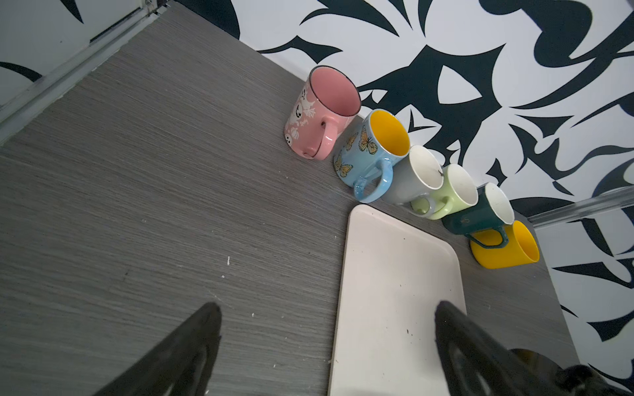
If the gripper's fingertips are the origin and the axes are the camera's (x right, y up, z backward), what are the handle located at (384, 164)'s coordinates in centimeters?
(9.0, 8.7, -23.3)
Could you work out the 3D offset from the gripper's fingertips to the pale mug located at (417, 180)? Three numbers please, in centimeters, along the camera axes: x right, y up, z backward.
(15.2, 6.6, -26.6)
